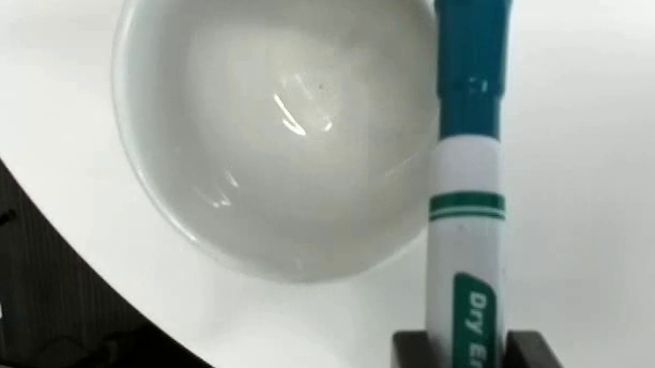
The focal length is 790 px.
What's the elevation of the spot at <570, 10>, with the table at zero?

0.0 centimetres.

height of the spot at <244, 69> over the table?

1.9 centimetres.

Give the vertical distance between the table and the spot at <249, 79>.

1.8 centimetres.

